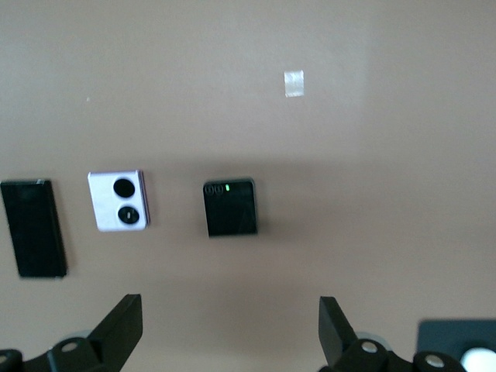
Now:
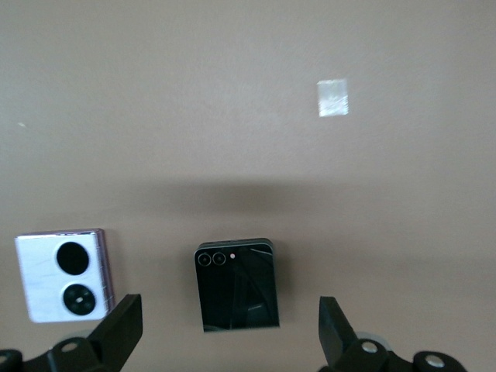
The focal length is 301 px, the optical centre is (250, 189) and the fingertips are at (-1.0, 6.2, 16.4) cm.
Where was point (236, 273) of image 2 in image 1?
[230, 199]
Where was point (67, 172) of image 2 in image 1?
[118, 132]
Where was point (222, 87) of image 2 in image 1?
[221, 75]
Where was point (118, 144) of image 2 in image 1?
[152, 113]
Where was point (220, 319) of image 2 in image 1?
[220, 229]
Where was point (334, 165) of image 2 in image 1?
[295, 130]
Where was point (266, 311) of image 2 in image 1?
[249, 224]
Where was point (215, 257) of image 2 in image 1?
[216, 189]
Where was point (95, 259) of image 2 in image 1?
[138, 189]
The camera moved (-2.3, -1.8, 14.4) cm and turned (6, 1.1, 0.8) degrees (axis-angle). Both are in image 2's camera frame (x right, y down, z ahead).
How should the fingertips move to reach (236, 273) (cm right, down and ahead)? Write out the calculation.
Same point in image 1: (230, 199)
Lens distortion: small
With the camera's turn undone = (230, 199) rotated by (-6, -1.1, -0.8) degrees = (224, 231)
Parallax in y = 231 − 273 = -42 px
Pixels from centre = 231 − 189 = 42 px
Depth = (focal length × move down − pixels from centre × move ahead) / parallax = (301 × (-1.8) − 42 × 14.4) / (-42) = (-541.8 − 604.8) / (-42) = -1146.6 / (-42) = 27.3 cm
Right of the camera = (x − centre x) × depth / focal length = (236 − 250) × 27.3 / 301 = -1.3 cm
Down from the camera = (y − centre y) × depth / focal length = (273 − 189) × 27.3 / 301 = 7.6 cm
Offset = (right, down, depth) − fingertips = (-1.3, 7.6, 27.3) − (-1.0, 6.2, 16.4) = (-0.3, 1.4, 10.9) cm
If I closed now, would that point be between the fingertips? no
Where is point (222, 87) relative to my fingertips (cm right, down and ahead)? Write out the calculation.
Same point in image 1: (221, 75)
Lens distortion: small
With the camera's turn undone = (221, 75) rotated by (-6, -1.1, -0.8) degrees = (215, 110)
Parallax in y = 110 − 87 = 23 px
Pixels from centre = 110 − 189 = -79 px
Depth = (focal length × move down − pixels from centre × move ahead) / parallax = (301 × (-1.8) − (-79) × 14.4) / 23 = (-541.8 − (-1137.6)) / 23 = 595.8 / 23 = 25.9 cm
Right of the camera = (x − centre x) × depth / focal length = (222 − 250) × 25.9 / 301 = -2.4 cm
Down from the camera = (y − centre y) × depth / focal length = (87 − 189) × 25.9 / 301 = -8.8 cm
Offset = (right, down, depth) − fingertips = (-2.4, -8.8, 25.9) − (-1.0, 6.2, 16.4) = (-1.4, -15.0, 9.5) cm
If I closed now, would that point be between the fingertips? no
